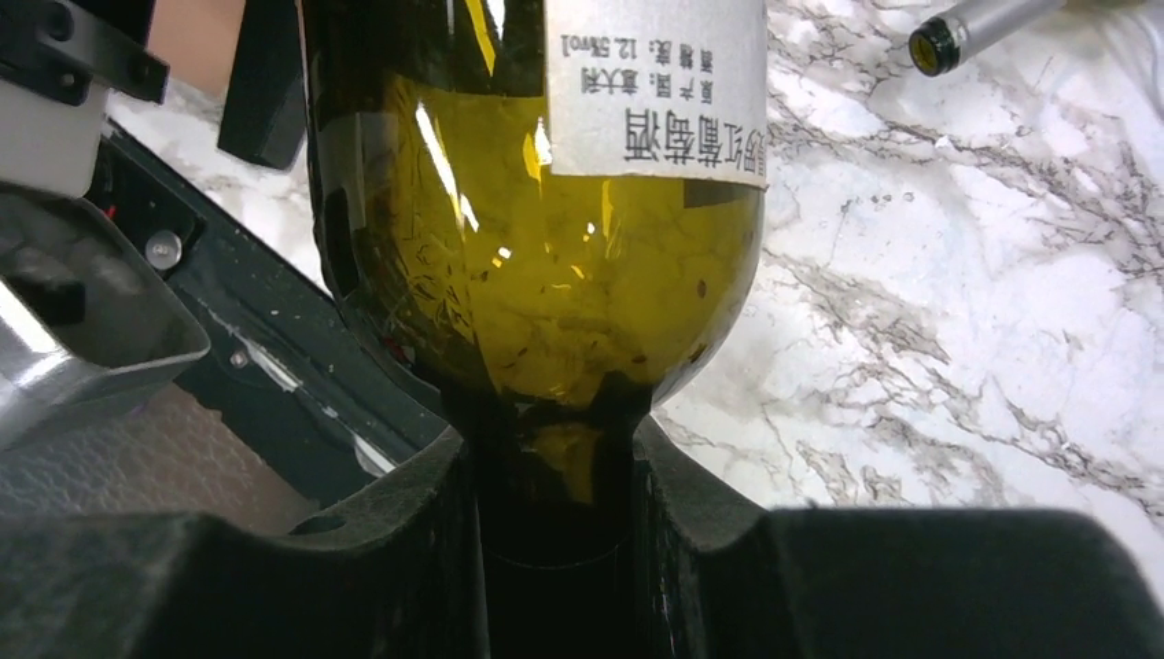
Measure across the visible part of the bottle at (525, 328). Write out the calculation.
Actual size ≈ 6.5 cm
Endpoints: (350, 328), (729, 328)
Size in pixels = 729 - 350 = 379 px
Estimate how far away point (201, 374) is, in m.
0.436
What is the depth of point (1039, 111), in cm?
34.1
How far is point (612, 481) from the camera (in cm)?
11.0
